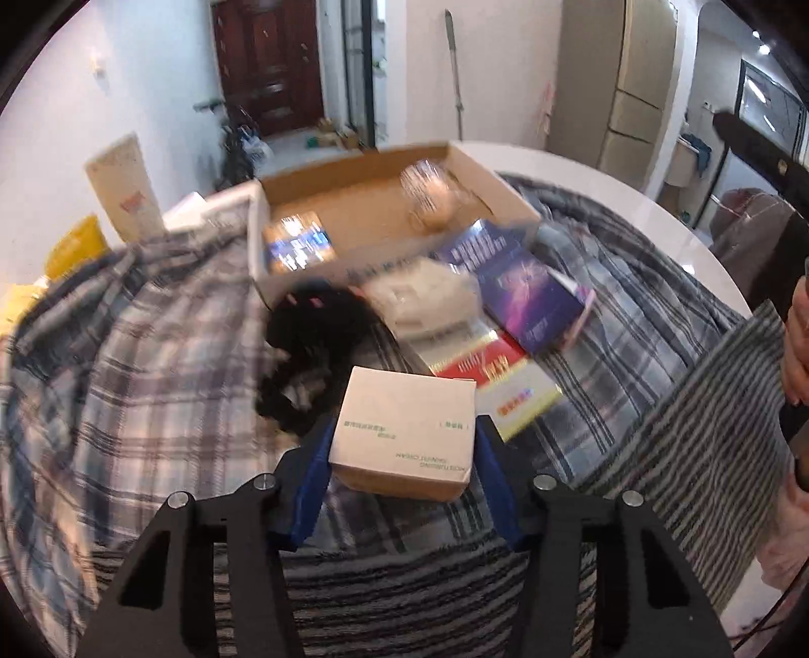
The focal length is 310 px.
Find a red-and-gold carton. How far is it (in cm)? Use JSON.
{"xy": [485, 374], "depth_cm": 16.3}
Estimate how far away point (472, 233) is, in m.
0.208
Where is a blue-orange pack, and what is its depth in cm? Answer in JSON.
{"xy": [299, 248], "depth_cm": 23.5}
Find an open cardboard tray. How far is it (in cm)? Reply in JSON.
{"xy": [353, 202], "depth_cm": 31.0}
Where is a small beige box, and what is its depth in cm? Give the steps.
Position in the image: (404, 430)
Endpoints: (336, 427), (473, 443)
Apparent size = sqrt((473 - 336)^2 + (443 - 427)^2) = 138 px
True size ≈ 4.9 cm
Depth = focal length * true size / apparent size = 310 * 4.9 / 138 = 11.0 cm
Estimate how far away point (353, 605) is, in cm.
8.3
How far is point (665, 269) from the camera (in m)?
0.240
